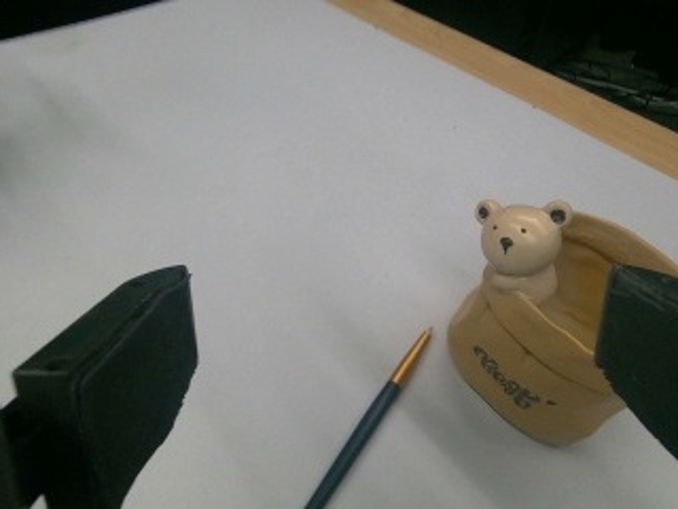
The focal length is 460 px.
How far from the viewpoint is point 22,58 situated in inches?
17.17

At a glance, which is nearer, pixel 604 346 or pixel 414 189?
pixel 604 346

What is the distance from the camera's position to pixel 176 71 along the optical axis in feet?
1.40

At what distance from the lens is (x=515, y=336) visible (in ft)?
0.57

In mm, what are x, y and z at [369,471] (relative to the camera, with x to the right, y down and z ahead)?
(14, 96, 202)

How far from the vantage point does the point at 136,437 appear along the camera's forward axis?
0.228ft

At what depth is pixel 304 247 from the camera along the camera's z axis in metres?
0.29

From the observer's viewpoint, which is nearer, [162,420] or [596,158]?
[162,420]

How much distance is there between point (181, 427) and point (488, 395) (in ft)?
0.47

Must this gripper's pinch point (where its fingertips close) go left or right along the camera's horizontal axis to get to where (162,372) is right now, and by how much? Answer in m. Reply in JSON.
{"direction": "left", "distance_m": 0.042}

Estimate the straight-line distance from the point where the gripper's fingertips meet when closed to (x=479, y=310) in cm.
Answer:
9.9

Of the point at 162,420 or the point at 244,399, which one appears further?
the point at 244,399

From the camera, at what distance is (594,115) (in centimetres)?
42.1

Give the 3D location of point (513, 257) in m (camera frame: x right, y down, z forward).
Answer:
(0.061, 0.001, 0.160)

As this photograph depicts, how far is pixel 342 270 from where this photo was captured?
0.28 metres

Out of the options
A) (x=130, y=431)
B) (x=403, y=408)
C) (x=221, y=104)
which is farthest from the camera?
(x=221, y=104)

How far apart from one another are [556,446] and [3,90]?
48.9 cm

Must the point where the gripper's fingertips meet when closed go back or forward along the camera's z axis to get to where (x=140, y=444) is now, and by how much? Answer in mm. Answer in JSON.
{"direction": "back", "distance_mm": 41}

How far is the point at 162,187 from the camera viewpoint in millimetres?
323

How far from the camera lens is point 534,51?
1467mm

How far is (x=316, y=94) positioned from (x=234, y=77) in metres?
0.08

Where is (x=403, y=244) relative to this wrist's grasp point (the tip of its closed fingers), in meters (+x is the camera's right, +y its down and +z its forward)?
(0.029, -0.012, 0.178)

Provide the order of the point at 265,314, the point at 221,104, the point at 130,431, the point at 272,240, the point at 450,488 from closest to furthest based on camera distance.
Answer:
the point at 130,431
the point at 450,488
the point at 265,314
the point at 272,240
the point at 221,104

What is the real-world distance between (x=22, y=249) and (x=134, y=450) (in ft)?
0.89

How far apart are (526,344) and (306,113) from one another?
279mm

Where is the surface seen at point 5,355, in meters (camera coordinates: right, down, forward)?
(-0.169, 0.051, 0.238)

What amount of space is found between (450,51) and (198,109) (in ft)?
0.92
